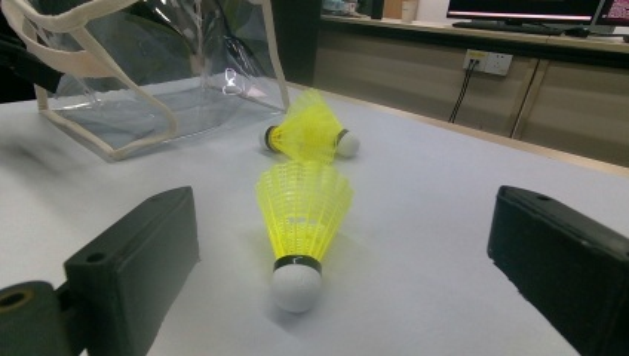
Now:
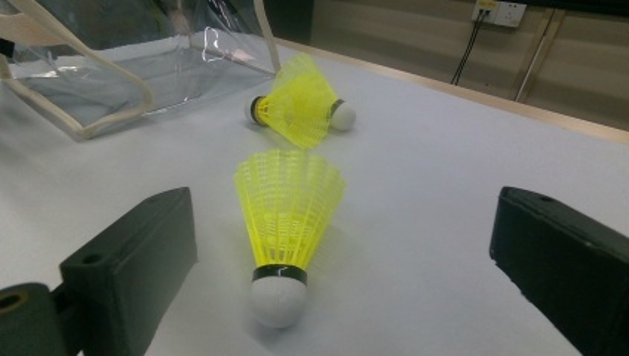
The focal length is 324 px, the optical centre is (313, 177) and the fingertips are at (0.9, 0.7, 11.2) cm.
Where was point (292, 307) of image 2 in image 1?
[310, 292]
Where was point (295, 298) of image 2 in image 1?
[313, 283]
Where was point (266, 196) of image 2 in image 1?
[286, 199]
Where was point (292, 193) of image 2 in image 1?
[309, 196]
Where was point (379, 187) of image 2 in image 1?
[382, 203]
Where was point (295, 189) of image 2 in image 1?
[312, 192]
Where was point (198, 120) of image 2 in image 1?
[216, 147]
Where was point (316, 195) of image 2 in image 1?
[329, 199]
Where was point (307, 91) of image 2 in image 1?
[316, 121]
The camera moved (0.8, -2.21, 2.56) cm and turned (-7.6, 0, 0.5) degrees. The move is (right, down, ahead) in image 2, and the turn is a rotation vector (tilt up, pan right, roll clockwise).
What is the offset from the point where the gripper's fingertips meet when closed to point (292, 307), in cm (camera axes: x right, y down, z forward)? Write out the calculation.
Same point in image 1: (310, 292)
Lens distortion: small
Corrected for the turn = (310, 292) rotated by (7.6, 0, -0.5) degrees = (311, 246)
Parallax in y = 246 - 307 = -61 px
Pixels from centre = 246 - 177 = 69 px
Depth = (focal length * move down - pixels from centre * move ahead) / parallax = (324 * (-2.21) - 69 * 2.56) / (-61) = (-716.04 - 176.64) / (-61) = -892.68 / (-61) = 14.6 cm
Right of the camera = (x - centre x) * depth / focal length = (292 - 313) * 14.6 / 324 = -0.9 cm
Down from the camera = (y - centre y) * depth / focal length = (307 - 177) * 14.6 / 324 = 5.9 cm
Offset = (right, down, depth) - fingertips = (-0.9, 5.9, 14.6) - (0.9, 0.7, 11.2) = (-1.8, 5.2, 3.4) cm
Would closing now pinch that exact spot? no
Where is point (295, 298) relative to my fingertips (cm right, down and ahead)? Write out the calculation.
Same point in image 1: (313, 283)
Lens distortion: small
Corrected for the turn = (313, 283) rotated by (7.6, 0, -0.5) degrees = (314, 237)
Parallax in y = 237 - 298 = -61 px
Pixels from centre = 237 - 177 = 60 px
Depth = (focal length * move down - pixels from centre * move ahead) / parallax = (324 * (-2.21) - 60 * 2.56) / (-61) = (-716.04 - 153.6) / (-61) = -869.64 / (-61) = 14.3 cm
Right of the camera = (x - centre x) * depth / focal length = (295 - 313) * 14.3 / 324 = -0.8 cm
Down from the camera = (y - centre y) * depth / focal length = (298 - 177) * 14.3 / 324 = 5.3 cm
Offset = (right, down, depth) - fingertips = (-0.8, 5.3, 14.3) - (0.9, 0.7, 11.2) = (-1.7, 4.6, 3.1) cm
Would closing now pinch that exact spot? no
